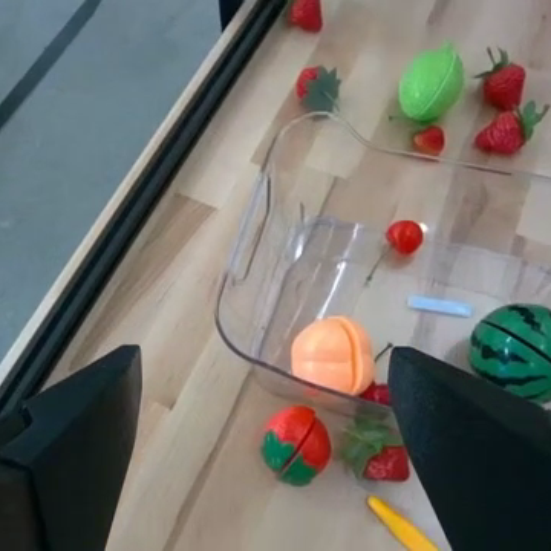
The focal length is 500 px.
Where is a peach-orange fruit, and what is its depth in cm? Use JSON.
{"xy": [332, 352], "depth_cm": 30.9}
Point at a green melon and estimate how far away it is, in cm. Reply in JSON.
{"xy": [524, 348], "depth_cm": 28.9}
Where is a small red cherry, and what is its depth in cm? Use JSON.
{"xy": [404, 236], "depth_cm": 36.8}
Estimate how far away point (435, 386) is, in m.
0.087
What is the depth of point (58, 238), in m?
1.446
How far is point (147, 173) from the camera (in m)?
0.425
